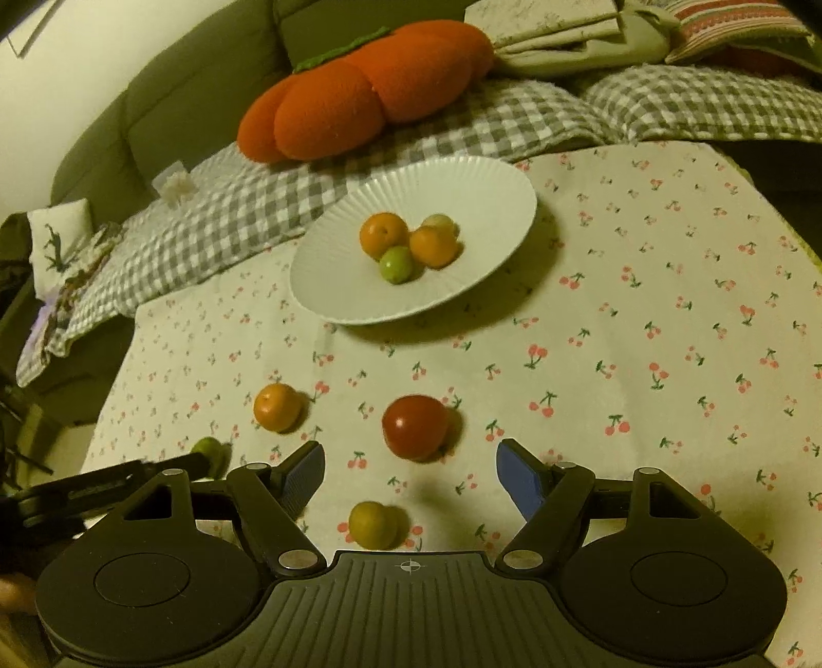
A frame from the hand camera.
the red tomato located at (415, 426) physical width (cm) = 3.6
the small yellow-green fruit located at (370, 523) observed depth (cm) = 18.0
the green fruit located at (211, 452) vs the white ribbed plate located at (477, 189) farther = white ribbed plate
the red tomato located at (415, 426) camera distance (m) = 0.200
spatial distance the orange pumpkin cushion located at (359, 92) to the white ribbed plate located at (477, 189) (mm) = 171
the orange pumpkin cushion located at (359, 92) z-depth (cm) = 33.1
